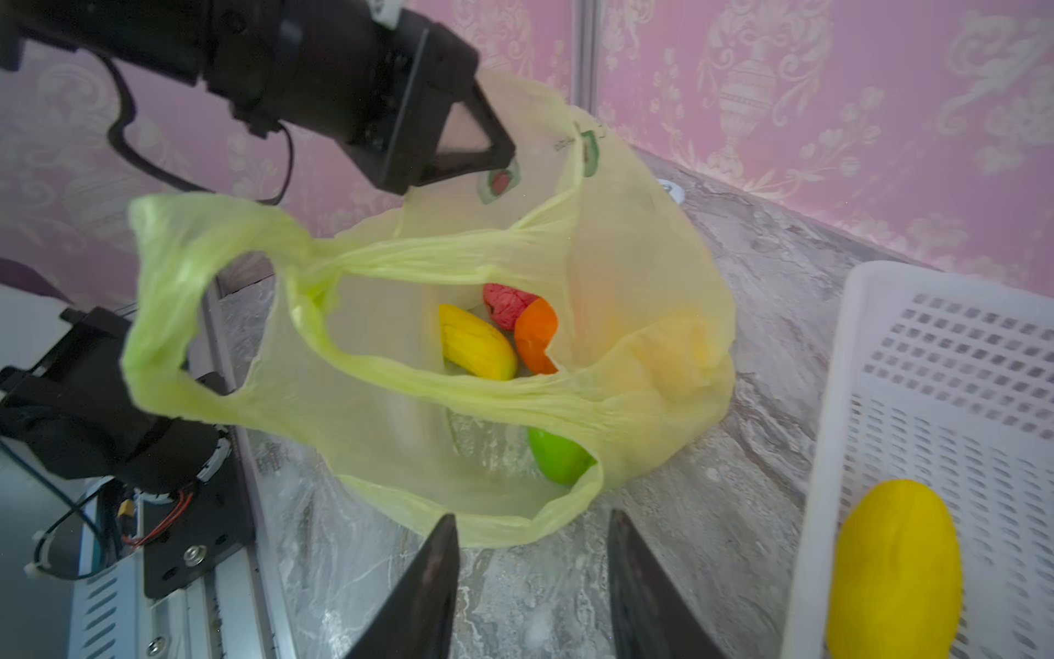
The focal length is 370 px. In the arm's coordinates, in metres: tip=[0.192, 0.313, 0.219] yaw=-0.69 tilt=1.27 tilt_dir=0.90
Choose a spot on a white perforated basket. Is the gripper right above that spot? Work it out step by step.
White perforated basket: pixel (890, 279)
Going straight down, the gripper lands at: (547, 649)
Gap right in the image ~ 0.282 m
Gap up in the image ~ 0.197 m
Image right, in the arm's axes = (cos(yaw), sin(yaw)) = (cos(-0.69), sin(-0.69)) = (0.771, -0.637)
Image up, in the arm's axes = (-sin(yaw), cos(yaw)) = (0.637, 0.771)
Move = gap right * image right + gap up * image up = 0.282 * (0.771, -0.637) + 0.197 * (0.637, 0.771) = (0.343, -0.028) m
New position = tip + move = (0.192, 0.313) + (0.343, -0.028) = (0.535, 0.285) m
Length of the move = sqrt(0.343**2 + (-0.028)**2) = 0.344 m
Lined up (within 0.02 m)? 0.344 >= 0.02, so no
